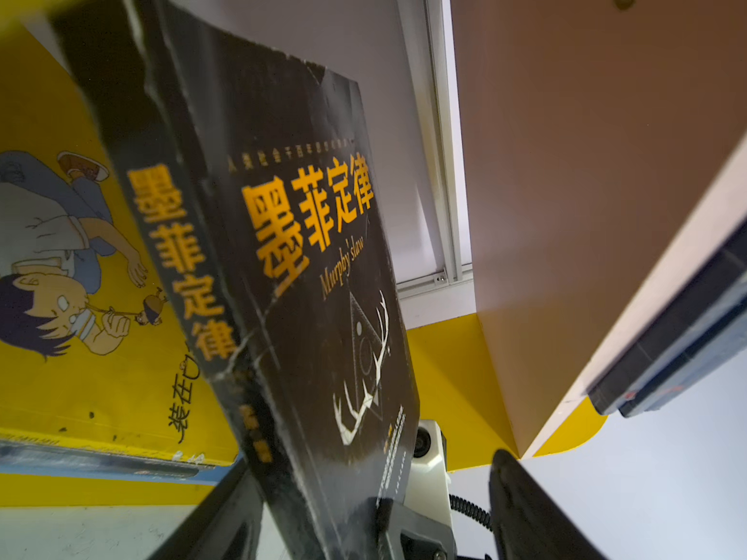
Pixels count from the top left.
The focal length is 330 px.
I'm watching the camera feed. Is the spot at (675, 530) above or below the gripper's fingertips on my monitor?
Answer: below
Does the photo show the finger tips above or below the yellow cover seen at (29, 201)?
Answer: below
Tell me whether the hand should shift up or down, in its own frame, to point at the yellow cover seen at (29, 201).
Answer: up
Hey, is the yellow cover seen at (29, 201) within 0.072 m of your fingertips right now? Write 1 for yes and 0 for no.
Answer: 0
